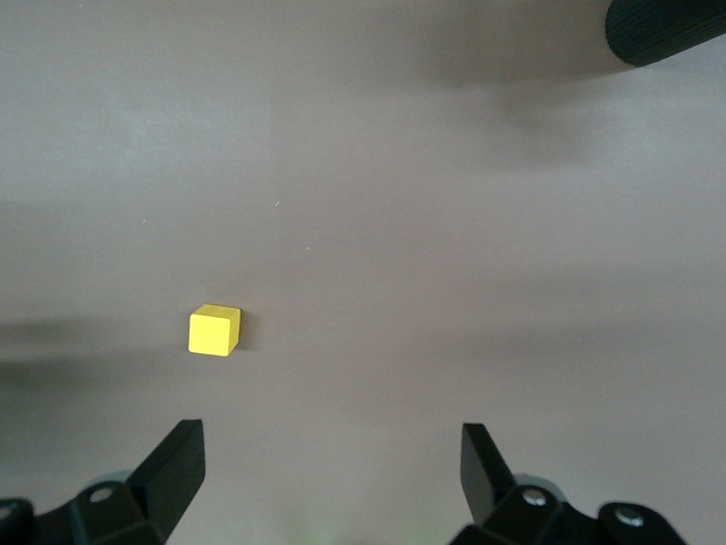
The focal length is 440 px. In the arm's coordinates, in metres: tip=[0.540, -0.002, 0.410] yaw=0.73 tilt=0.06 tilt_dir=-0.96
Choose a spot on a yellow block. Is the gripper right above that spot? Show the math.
Yellow block: pixel (212, 324)
Going straight down, the gripper lands at: (356, 265)
Error right in the image ≈ -0.176 m
Error up in the image ≈ -0.063 m
Image right, in the arm's axes = (cos(yaw), sin(yaw)) = (cos(0.73), sin(0.73)) = (0.745, 0.667)
Image up, in the arm's axes = (-sin(yaw), cos(yaw)) = (-0.667, 0.745)
Move = error right × image right + error up × image up = -0.176 × (0.745, 0.667) + (-0.063) × (-0.667, 0.745) = (-0.089, -0.164) m
Goal = tip + move = (0.540, -0.002) + (-0.089, -0.164) = (0.451, -0.166) m
Length of the move = √((-0.089)² + (-0.164)²) = 0.187 m
Lined up (within 0.02 m)? 0.187 ≥ 0.02, so no
